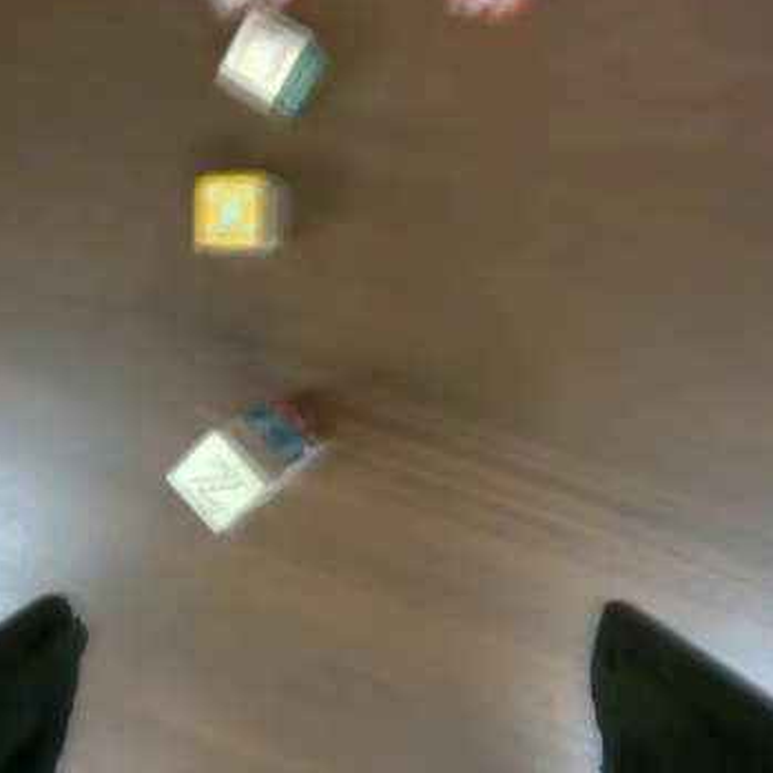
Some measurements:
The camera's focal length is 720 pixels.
The left/right displacement of the yellow-faced cube relative to the tool tip is 4.2 cm to the left.
Measured along the approach axis, the fingertips are short of the yellow-faced cube by 25.6 cm.
